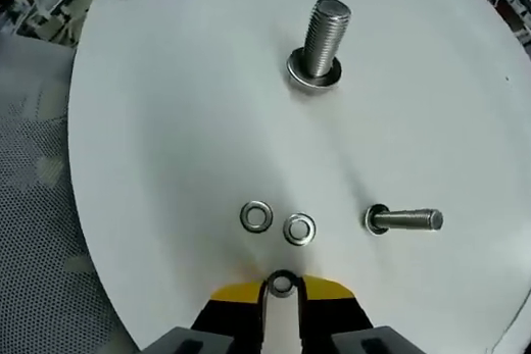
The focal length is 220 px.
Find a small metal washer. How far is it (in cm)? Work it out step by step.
Pixel: (253, 205)
Endpoints: (240, 217), (272, 217)
Apparent size = 272 − 240 = 32 px
Actual size ≈ 1.9 cm
Distance = focal length × actual size / apparent size = 220 × 1.9 / 32 = 13.1 cm
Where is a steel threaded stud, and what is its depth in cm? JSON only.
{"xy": [312, 64], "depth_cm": 11.5}
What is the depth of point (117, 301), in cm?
11.7
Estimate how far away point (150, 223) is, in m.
0.127
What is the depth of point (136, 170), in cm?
13.1
